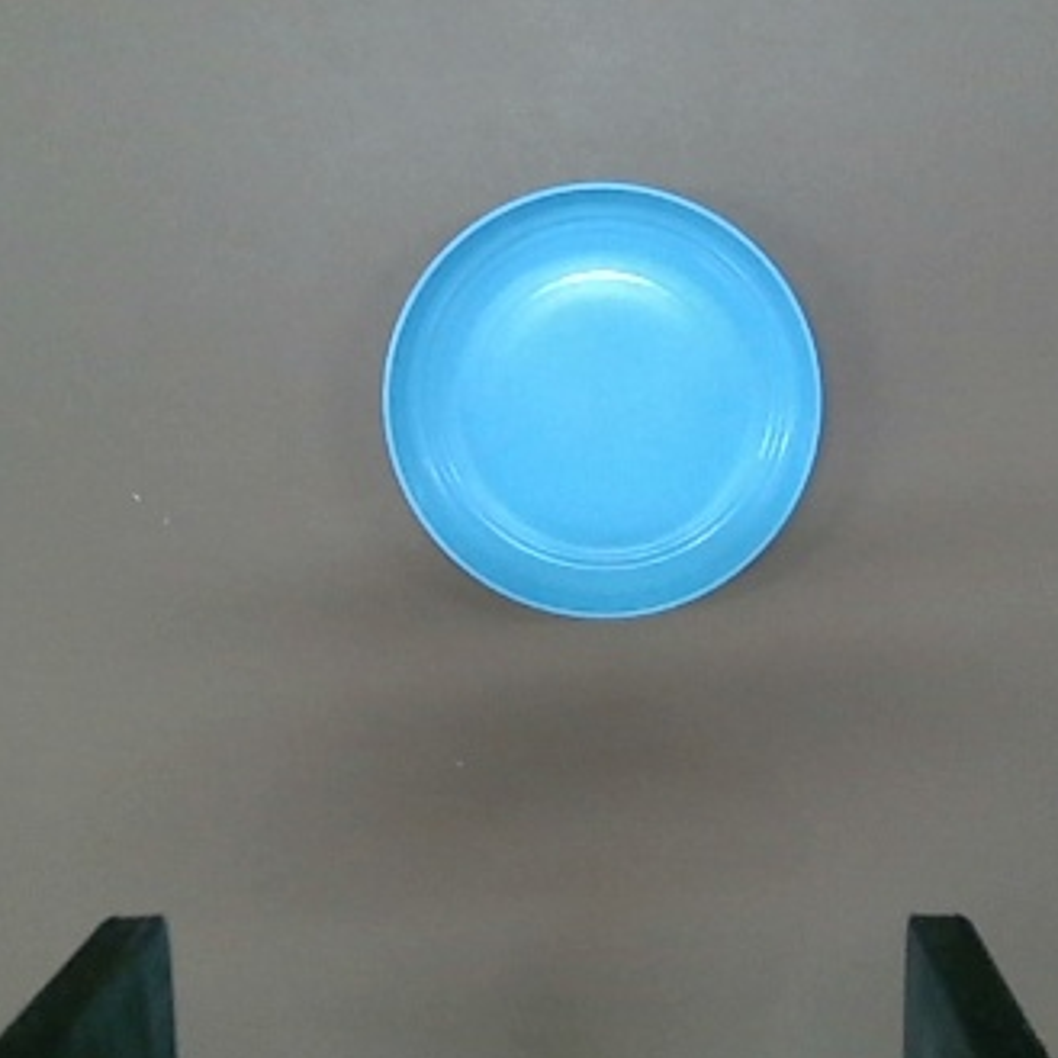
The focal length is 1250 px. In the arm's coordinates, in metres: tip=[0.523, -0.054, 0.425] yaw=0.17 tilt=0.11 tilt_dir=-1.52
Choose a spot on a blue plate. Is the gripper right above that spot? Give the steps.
Blue plate: at (599, 381)
Going straight down, the gripper lands at: (610, 426)
Offset right in the picture ≈ -0.005 m
Offset up in the picture ≈ 0.021 m
Picture right, in the arm's axes = (cos(yaw), sin(yaw)) = (cos(0.17), sin(0.17)) = (0.986, 0.169)
Picture up, in the arm's axes = (-sin(yaw), cos(yaw)) = (-0.169, 0.986)
Move = offset right * picture right + offset up * picture up = -0.005 * (0.986, 0.169) + 0.021 * (-0.169, 0.986) = (-0.008, 0.020) m
New position = tip + move = (0.523, -0.054) + (-0.008, 0.020) = (0.515, -0.034) m
Length of the move = sqrt((-0.008)^2 + 0.020^2) = 0.022 m
Lined up (within 0.02 m)? 0.022 >= 0.02, so no
